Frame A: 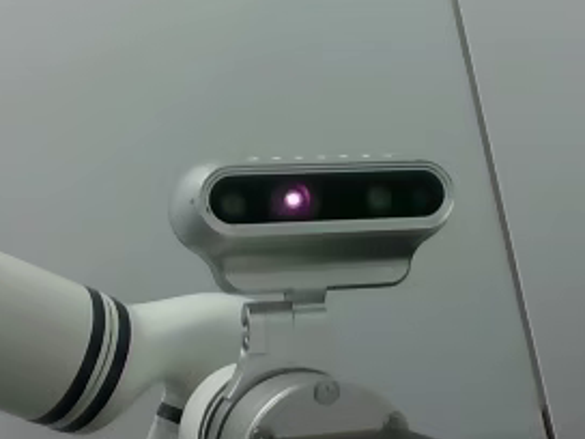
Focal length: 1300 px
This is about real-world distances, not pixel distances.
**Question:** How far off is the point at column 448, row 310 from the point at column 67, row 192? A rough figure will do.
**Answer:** 21 centimeters

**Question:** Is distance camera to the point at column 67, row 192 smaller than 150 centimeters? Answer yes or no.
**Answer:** yes

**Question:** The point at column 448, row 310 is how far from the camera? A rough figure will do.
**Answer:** 69 centimeters

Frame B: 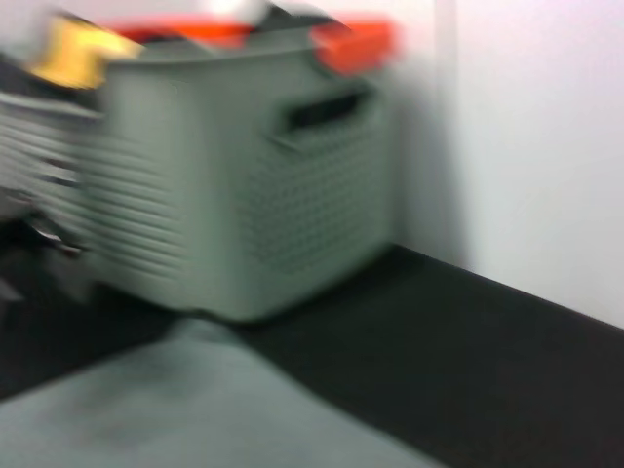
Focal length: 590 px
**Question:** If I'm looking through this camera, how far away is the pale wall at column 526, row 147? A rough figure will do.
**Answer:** 50 centimeters

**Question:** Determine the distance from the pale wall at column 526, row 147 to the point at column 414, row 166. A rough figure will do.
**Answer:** 12 centimeters

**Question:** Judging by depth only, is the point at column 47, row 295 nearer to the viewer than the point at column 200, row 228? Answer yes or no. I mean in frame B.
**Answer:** no

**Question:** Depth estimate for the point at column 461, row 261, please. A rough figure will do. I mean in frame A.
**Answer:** 69 centimeters

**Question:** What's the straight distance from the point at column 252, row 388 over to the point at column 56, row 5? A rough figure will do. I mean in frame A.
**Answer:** 31 centimeters

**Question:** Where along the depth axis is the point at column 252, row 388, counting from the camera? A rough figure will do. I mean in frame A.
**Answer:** 45 centimeters

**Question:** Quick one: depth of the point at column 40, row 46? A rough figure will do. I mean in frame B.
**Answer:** 49 centimeters

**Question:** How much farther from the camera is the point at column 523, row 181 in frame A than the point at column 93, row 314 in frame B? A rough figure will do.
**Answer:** 19 centimeters

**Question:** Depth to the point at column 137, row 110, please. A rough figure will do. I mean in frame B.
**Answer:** 37 centimeters

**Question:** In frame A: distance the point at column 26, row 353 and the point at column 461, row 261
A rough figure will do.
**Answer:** 29 centimeters

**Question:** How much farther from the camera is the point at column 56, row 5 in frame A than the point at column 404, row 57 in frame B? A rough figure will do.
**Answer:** 12 centimeters

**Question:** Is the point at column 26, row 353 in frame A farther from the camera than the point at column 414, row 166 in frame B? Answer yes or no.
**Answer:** no

